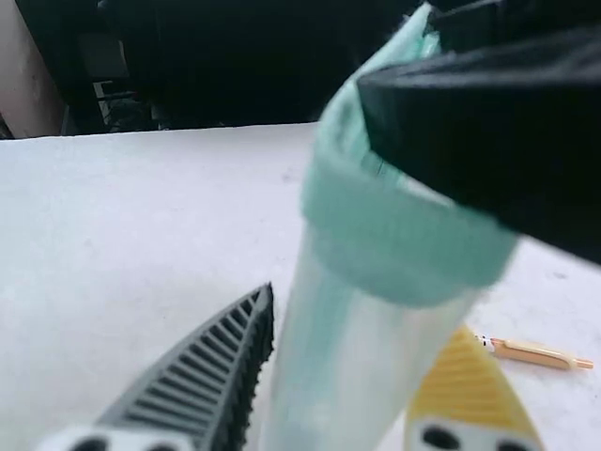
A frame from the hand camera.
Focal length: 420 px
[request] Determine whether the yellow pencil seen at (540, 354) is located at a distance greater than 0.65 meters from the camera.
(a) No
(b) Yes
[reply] (a)
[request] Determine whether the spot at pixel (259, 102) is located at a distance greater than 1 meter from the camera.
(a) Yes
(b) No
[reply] (b)
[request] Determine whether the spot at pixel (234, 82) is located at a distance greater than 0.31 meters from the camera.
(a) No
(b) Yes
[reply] (b)
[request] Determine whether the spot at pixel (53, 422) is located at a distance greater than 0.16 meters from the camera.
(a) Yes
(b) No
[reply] (a)
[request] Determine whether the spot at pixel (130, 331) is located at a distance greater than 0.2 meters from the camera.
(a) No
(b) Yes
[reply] (b)
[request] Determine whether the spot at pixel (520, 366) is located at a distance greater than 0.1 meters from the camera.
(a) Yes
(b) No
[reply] (a)
